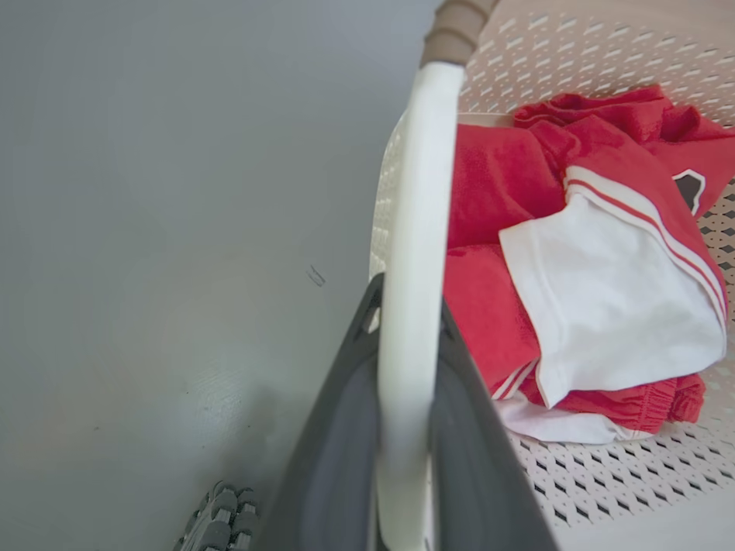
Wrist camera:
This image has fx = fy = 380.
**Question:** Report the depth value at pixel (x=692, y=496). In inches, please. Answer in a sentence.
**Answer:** In this image, the depth of pixel (x=692, y=496) is roughly 6.3 inches.

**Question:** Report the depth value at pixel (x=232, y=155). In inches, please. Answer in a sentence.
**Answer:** In this image, the depth of pixel (x=232, y=155) is roughly 14.1 inches.

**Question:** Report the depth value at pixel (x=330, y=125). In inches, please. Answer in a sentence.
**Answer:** In this image, the depth of pixel (x=330, y=125) is roughly 14.1 inches.

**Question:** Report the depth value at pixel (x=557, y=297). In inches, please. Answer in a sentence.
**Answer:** In this image, the depth of pixel (x=557, y=297) is roughly 6.2 inches.

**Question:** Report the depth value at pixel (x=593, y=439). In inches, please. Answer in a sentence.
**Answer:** In this image, the depth of pixel (x=593, y=439) is roughly 7.4 inches.

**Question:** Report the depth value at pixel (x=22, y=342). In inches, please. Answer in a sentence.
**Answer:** In this image, the depth of pixel (x=22, y=342) is roughly 13.5 inches.

